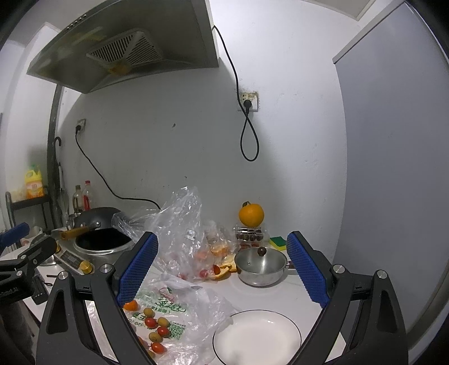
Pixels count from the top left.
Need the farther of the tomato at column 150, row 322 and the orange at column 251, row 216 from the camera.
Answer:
the orange
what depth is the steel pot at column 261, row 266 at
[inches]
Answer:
~20.5 in
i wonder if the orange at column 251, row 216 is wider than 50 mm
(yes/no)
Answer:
yes
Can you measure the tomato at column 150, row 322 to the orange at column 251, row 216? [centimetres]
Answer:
~48.9 cm
